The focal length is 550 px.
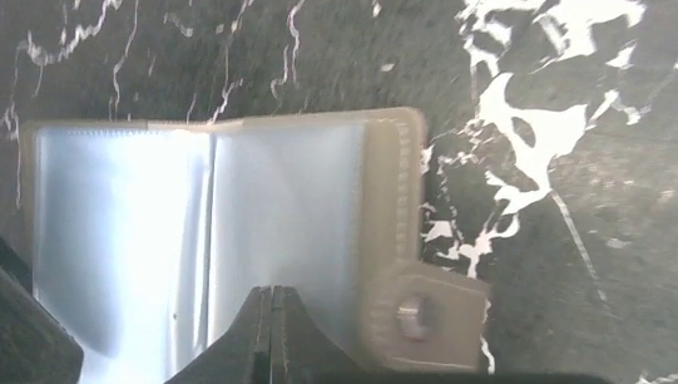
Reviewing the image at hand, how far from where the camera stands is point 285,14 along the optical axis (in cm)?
17.7

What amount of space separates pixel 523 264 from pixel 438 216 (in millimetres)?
26

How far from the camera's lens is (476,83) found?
16.0cm

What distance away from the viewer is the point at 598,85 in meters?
0.151

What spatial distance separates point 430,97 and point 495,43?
0.073ft

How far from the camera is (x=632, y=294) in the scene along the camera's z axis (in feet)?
0.480

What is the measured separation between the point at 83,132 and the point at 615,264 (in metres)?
0.169

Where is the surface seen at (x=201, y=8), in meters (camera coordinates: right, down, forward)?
(-0.048, -0.063, 0.186)

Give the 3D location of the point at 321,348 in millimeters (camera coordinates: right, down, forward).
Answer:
(-3, 28, 96)

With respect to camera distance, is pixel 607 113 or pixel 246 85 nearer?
pixel 607 113

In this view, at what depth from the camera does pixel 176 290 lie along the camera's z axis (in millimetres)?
173

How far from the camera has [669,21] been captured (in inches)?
5.80

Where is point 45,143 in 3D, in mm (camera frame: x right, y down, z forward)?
(-106, -18, 187)

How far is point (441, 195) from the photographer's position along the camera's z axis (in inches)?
6.33

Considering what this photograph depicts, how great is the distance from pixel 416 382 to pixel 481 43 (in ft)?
0.460

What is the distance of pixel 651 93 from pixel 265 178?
4.12 inches

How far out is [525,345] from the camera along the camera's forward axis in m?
0.153

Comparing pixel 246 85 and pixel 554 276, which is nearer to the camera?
pixel 554 276

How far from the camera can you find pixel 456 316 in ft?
0.504

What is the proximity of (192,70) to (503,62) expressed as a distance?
0.327 feet
